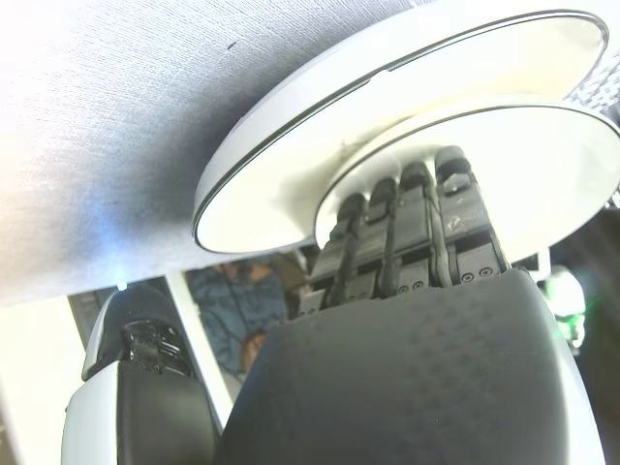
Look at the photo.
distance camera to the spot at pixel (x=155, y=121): 4 in
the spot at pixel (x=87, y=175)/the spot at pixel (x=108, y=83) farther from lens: The spot at pixel (x=87, y=175)
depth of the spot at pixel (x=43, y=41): 3 in
